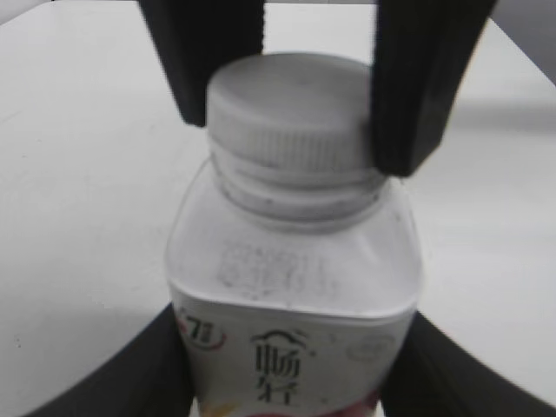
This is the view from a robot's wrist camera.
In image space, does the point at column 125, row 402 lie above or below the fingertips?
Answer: Below.
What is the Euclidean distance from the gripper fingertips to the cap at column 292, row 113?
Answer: About 6.8 centimetres.
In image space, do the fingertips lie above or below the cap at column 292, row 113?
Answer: Below.
